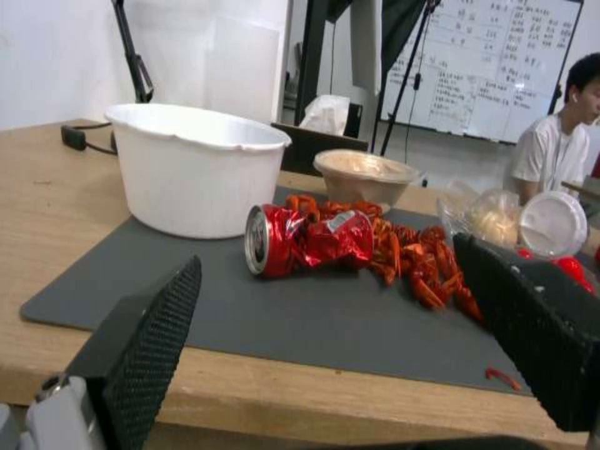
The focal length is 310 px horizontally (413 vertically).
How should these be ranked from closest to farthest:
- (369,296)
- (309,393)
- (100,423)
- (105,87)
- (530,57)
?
(100,423) < (309,393) < (369,296) < (105,87) < (530,57)

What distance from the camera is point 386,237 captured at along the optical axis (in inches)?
13.81

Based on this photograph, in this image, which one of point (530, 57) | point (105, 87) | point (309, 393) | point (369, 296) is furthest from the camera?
point (530, 57)

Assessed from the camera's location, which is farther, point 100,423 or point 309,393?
point 309,393

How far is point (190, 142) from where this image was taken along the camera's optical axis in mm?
293

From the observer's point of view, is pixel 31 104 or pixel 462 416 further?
pixel 31 104

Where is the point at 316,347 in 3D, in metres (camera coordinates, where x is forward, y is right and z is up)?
(0.230, 0.013, -0.068)

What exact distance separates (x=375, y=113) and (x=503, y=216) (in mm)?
2253

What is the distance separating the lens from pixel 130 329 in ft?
0.246

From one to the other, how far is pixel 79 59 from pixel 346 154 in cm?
66.1

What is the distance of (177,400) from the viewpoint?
0.179 meters

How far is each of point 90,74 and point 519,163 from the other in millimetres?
2044

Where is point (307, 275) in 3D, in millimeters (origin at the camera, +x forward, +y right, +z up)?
(317, 8, -37)

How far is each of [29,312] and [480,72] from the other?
290.9cm

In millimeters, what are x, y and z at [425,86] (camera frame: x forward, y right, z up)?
(2432, 1011, 850)

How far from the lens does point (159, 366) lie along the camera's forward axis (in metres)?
0.084

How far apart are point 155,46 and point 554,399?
83.7 cm

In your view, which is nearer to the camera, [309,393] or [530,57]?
[309,393]

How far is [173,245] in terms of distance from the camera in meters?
0.322

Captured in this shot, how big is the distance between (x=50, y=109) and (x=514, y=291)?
0.969m

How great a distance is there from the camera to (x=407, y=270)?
35.2 cm

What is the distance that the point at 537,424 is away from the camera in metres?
0.209

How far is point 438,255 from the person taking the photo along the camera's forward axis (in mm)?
362
